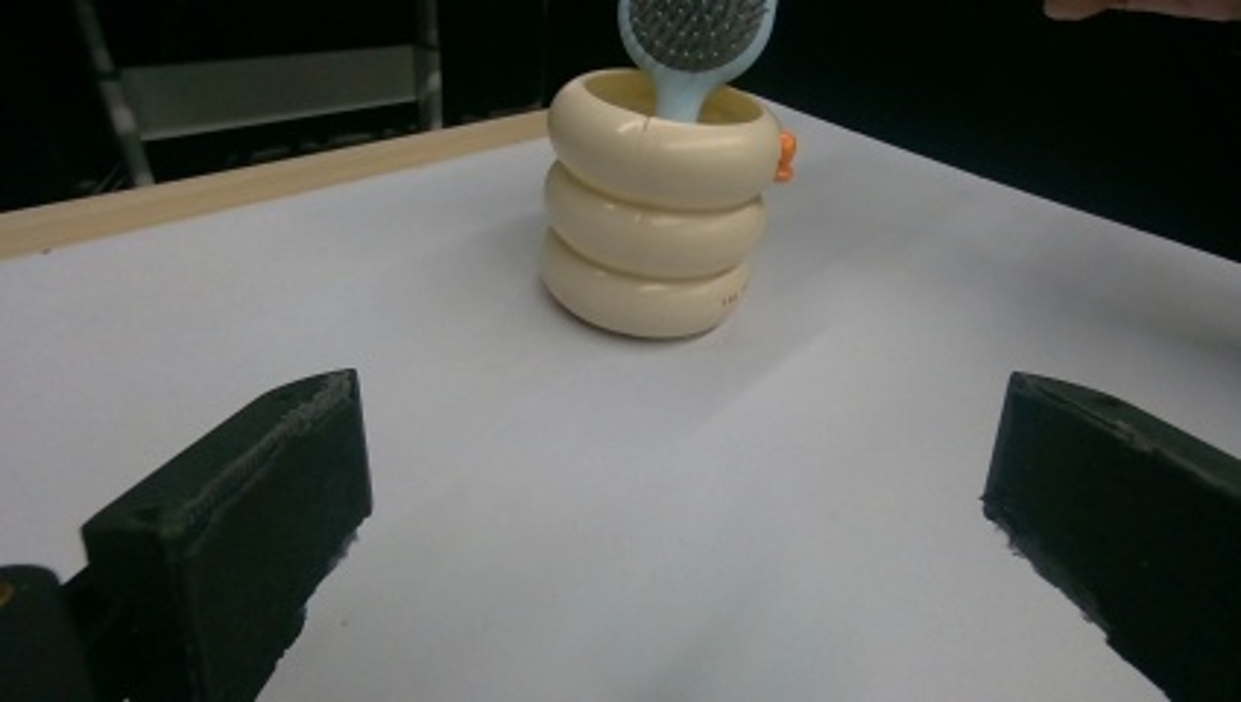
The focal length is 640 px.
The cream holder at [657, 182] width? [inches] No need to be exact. 4 inches, roughly.
